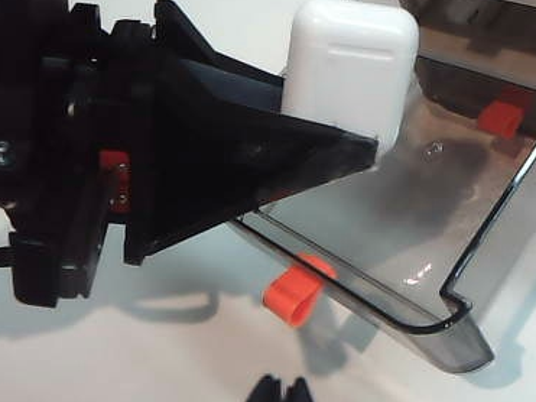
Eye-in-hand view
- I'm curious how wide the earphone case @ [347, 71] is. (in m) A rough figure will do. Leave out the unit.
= 0.04
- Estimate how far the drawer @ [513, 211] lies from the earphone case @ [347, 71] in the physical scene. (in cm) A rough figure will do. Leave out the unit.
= 7
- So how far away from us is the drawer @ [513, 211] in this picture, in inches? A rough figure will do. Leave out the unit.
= 8
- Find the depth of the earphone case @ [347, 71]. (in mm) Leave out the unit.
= 214
